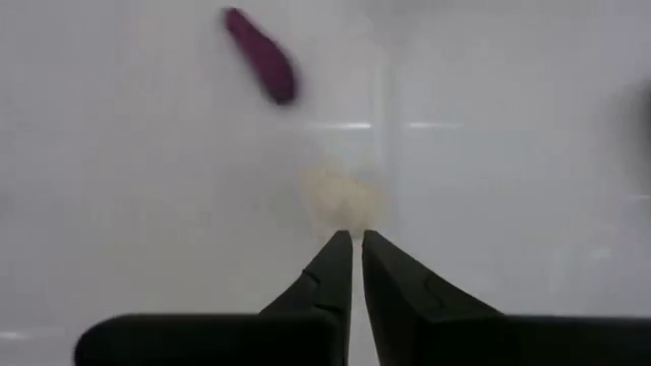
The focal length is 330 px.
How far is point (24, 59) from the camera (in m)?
0.18
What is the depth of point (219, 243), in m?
0.20
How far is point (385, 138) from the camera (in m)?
0.20
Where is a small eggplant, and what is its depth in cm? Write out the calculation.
Pixel: (268, 60)
Edge pixels: (248, 62), (275, 44)
Span in the image = sqrt((275 - 248)^2 + (62 - 44)^2) = 32 px
Real span: about 1.7 cm
Distance from the camera = focal length * real span / span in the image = 330 * 1.7 / 32 = 17.5 cm
